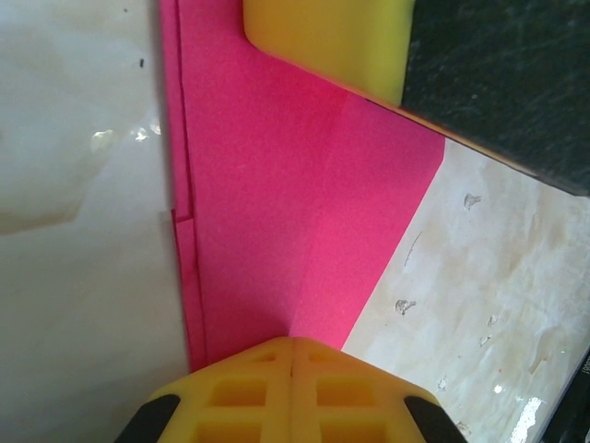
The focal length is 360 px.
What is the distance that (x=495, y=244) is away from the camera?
16.6 centimetres

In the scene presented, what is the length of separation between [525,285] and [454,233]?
0.313 ft

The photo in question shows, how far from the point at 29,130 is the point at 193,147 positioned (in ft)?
0.086

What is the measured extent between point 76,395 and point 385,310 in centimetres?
9.0

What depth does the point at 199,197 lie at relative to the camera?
7.3 cm

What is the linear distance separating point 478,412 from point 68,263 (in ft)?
0.681

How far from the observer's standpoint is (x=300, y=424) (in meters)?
0.056

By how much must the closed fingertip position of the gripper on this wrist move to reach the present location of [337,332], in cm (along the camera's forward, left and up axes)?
(1.3, -1.3, 0.3)

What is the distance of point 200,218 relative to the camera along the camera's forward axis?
74 millimetres

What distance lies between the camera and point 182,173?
0.071 metres

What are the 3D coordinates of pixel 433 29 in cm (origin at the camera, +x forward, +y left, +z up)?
(3.9, -1.6, 2.1)

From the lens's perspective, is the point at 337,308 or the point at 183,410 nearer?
the point at 183,410

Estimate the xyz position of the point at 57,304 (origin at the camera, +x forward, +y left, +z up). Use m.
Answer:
(0.061, 0.039, -0.013)

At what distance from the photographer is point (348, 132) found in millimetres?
96

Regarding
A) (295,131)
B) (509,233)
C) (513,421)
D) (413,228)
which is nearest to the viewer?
(295,131)

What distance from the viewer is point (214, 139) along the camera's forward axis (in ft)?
0.239

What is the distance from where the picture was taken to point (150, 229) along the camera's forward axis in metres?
0.068

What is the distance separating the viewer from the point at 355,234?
104 mm

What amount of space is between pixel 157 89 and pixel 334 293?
6.8 centimetres

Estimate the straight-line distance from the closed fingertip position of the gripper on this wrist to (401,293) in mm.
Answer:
50

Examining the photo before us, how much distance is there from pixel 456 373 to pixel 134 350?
0.483 feet

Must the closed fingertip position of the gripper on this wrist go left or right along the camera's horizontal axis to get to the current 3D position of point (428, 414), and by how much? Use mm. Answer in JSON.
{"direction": "right", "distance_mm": 22}

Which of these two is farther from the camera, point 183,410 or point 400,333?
point 400,333

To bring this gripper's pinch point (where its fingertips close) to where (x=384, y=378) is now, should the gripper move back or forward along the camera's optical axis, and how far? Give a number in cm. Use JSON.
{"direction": "back", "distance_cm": 2.4}

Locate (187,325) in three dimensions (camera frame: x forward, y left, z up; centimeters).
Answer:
(7.6, 2.1, -2.1)

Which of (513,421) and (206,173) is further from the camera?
(513,421)

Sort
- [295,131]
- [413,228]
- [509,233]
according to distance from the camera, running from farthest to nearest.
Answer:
[509,233], [413,228], [295,131]
